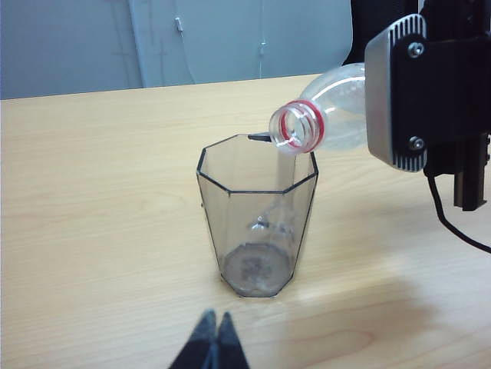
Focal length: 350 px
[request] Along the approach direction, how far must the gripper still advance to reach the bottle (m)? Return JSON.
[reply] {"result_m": 0.145}
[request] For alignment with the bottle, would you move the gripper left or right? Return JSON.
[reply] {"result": "right"}
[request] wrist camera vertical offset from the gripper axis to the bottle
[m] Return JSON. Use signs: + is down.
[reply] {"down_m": -0.010}
